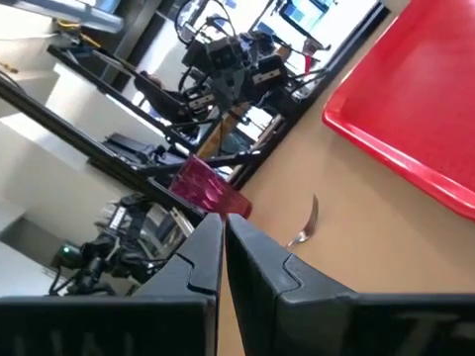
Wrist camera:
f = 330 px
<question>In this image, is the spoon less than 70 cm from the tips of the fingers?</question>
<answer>yes</answer>
